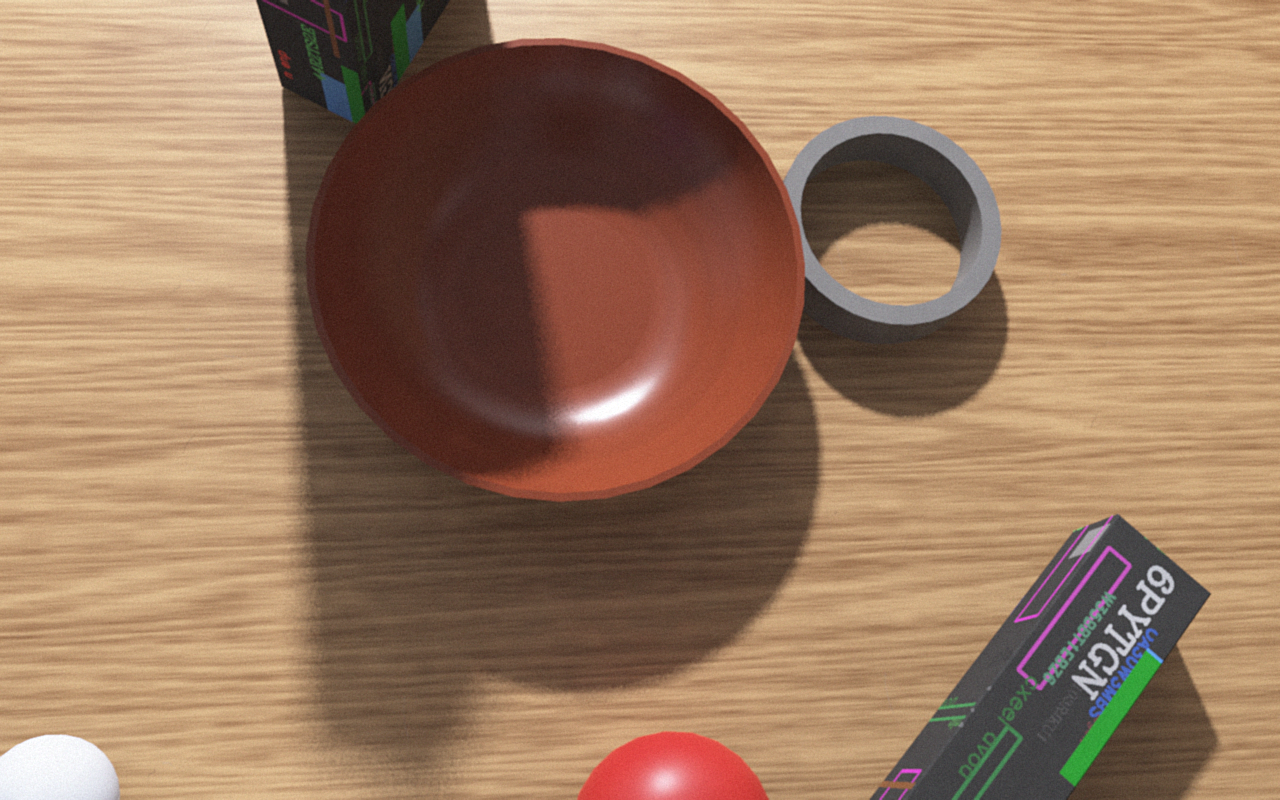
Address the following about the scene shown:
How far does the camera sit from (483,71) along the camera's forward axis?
47.3cm

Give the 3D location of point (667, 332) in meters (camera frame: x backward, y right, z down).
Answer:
(-0.487, 0.011, -0.027)

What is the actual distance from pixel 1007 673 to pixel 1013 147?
0.24m

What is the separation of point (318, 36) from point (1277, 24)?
0.44 metres

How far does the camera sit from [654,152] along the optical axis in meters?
0.49

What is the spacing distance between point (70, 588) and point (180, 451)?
6.1 cm

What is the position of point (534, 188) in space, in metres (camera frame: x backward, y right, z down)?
(-0.498, -0.043, -0.086)

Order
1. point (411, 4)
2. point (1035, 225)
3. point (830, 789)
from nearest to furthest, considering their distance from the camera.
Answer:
point (830, 789)
point (411, 4)
point (1035, 225)

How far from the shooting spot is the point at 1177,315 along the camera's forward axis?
1.716ft

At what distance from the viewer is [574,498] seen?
42.3 cm

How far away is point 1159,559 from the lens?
0.45m

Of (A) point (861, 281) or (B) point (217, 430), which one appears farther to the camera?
(A) point (861, 281)

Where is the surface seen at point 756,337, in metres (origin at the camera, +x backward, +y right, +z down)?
(-0.465, 0.045, -0.024)

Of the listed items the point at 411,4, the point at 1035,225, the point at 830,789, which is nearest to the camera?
the point at 830,789

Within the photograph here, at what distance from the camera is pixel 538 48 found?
472 millimetres

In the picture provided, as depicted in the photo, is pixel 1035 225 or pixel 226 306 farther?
pixel 1035 225

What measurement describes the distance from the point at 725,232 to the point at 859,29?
0.13 metres

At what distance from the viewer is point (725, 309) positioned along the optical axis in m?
0.48

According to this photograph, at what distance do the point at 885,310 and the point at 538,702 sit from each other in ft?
0.66

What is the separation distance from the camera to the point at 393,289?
469 mm

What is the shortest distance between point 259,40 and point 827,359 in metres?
0.27

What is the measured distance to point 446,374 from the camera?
468mm
